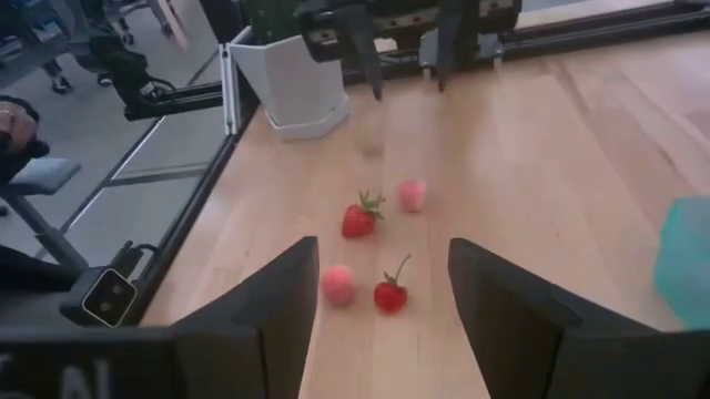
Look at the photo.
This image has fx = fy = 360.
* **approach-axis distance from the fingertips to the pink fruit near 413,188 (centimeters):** 25
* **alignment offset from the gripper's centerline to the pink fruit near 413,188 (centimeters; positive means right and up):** [5, -6]
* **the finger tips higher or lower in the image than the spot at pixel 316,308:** higher
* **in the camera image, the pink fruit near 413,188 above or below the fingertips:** above
